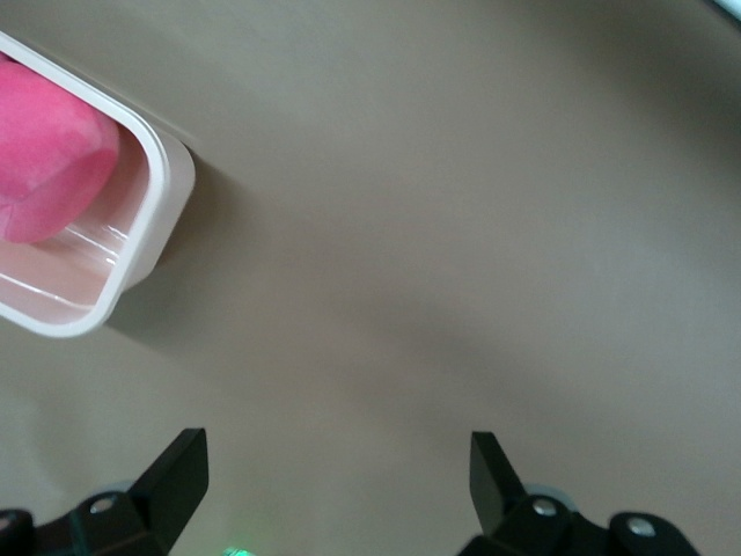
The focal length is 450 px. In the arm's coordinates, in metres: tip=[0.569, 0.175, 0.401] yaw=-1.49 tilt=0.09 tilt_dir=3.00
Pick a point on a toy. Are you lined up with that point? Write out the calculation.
Toy: pixel (48, 152)
Spot straight below the gripper: (368, 260)
Error right in the image ≈ -0.307 m
Error up in the image ≈ 0.129 m
Image right, in the arm's axes = (cos(yaw), sin(yaw)) = (cos(-1.49), sin(-1.49)) = (0.081, -0.997)
Image up, in the arm's axes = (-sin(yaw), cos(yaw)) = (0.997, 0.081)
Move = error right * image right + error up * image up = -0.307 * (0.081, -0.997) + 0.129 * (0.997, 0.081) = (0.104, 0.317) m
Goal = tip + move = (0.569, 0.175) + (0.104, 0.317) = (0.673, 0.492) m
Distance to move = sqrt(0.104^2 + 0.317^2) = 0.334 m
Lined up (within 0.02 m)? 0.334 >= 0.02, so no
